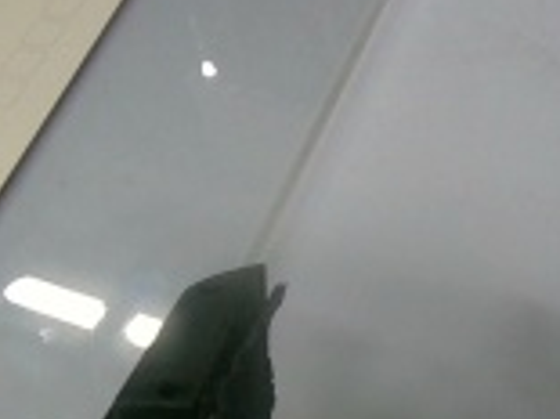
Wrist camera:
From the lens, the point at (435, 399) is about 13.1 cm away.
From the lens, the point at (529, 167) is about 16.0 cm away.
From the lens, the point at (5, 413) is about 14.3 cm away.
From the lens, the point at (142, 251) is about 16.2 cm away.
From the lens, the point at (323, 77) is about 18.5 cm away.
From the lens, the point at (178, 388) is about 7.3 cm away.
